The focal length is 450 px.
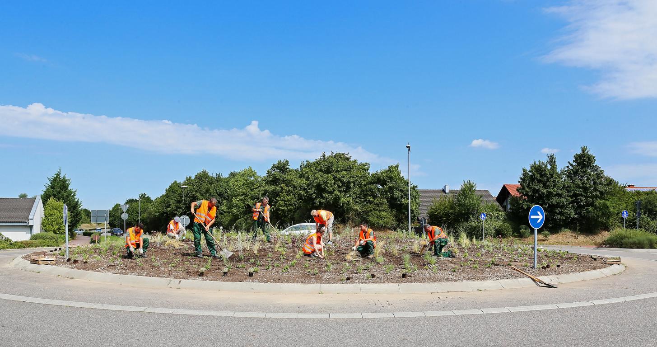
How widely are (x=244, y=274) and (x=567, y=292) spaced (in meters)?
7.15

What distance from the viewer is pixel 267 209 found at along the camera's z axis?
1424cm

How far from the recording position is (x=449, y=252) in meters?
13.0

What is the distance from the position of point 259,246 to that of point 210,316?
6.23 metres

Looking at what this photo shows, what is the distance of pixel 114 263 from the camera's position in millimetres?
12164

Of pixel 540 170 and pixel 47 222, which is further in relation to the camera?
pixel 47 222

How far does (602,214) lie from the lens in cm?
3634

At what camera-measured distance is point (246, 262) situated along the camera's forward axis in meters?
11.5

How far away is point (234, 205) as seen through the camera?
51156mm

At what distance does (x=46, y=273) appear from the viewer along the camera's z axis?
39.2 feet

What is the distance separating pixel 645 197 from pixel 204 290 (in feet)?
154

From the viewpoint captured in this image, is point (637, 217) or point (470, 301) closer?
point (470, 301)

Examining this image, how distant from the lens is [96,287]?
9.87 m

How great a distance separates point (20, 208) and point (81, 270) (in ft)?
155

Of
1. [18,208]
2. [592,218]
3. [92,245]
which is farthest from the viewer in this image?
[18,208]

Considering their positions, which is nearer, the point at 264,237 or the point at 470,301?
the point at 470,301

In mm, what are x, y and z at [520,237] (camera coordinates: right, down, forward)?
(16021, 5334, 37656)

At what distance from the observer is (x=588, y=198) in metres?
37.2

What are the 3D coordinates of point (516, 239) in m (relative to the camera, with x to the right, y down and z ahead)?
(15.21, 5.31, 36.44)

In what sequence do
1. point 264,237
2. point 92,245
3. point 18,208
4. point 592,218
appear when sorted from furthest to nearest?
point 18,208 → point 592,218 → point 92,245 → point 264,237

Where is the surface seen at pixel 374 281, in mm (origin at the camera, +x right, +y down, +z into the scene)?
(1017, 2388, 9961)

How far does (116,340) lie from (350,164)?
35154mm

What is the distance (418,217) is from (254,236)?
30.4m
